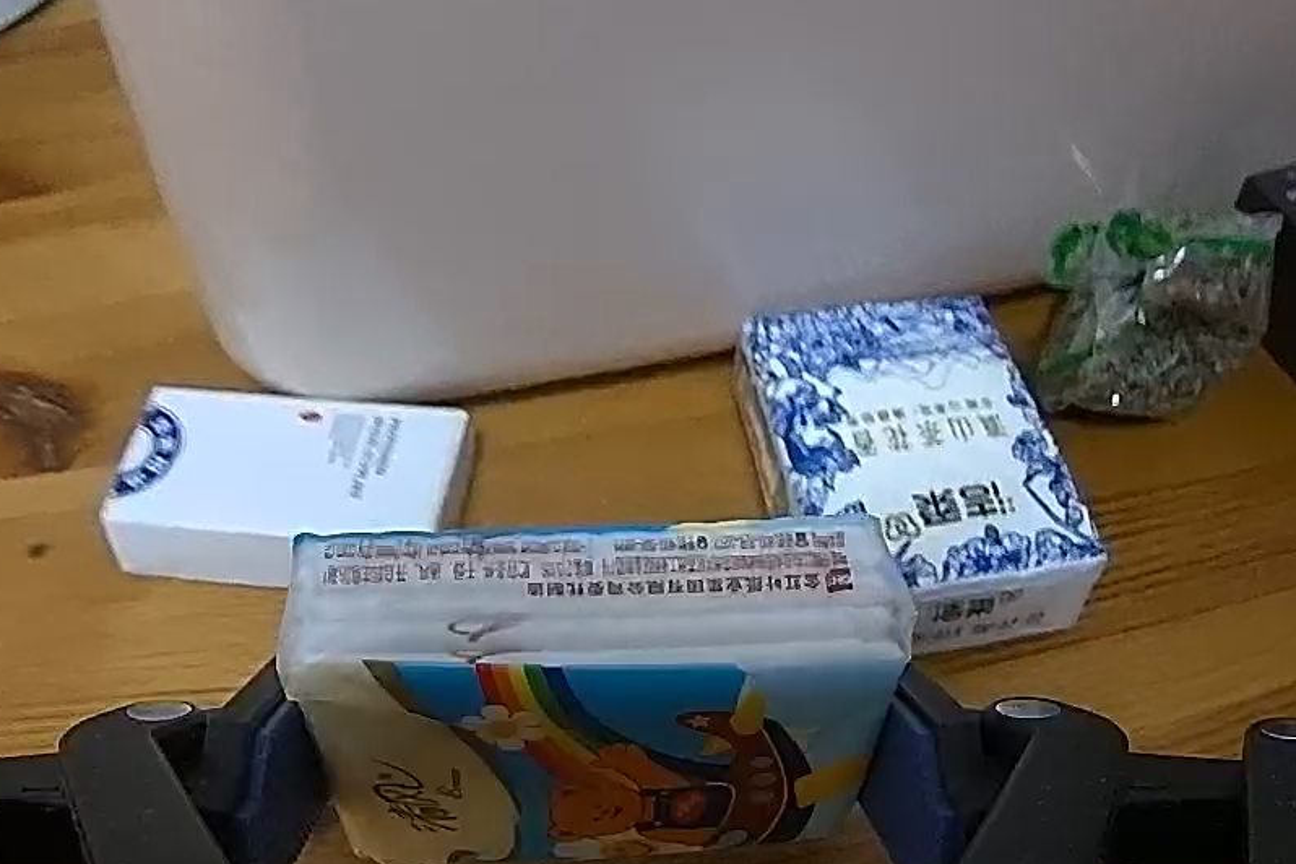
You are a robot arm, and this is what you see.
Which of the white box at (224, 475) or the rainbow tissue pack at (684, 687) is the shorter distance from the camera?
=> The rainbow tissue pack.
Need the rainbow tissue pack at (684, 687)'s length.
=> 0.059 metres.
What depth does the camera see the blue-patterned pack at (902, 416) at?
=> 0.197 metres.
